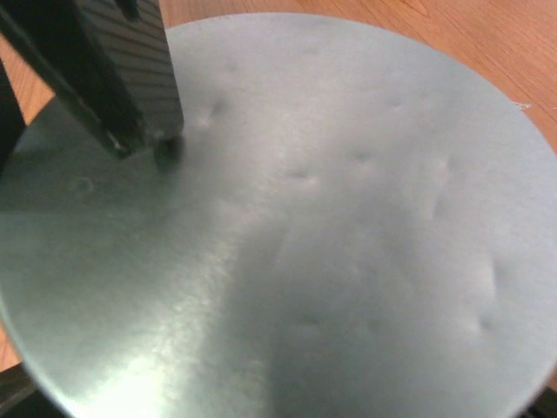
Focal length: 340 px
The depth of pixel x=456, y=182 is 4.9cm.
The camera is separated from pixel x=448, y=273 by 4.2cm.
The distance between the lens and pixel x=472, y=246 is 4.4cm.
In the comparison between pixel x=271, y=222 and pixel x=423, y=27, the closer to the camera is pixel x=271, y=222.
The distance from the camera to pixel x=281, y=402 is 3.5cm.
Measured in 3D, the distance from pixel x=472, y=246 to pixel x=281, y=402 is 3.0cm.
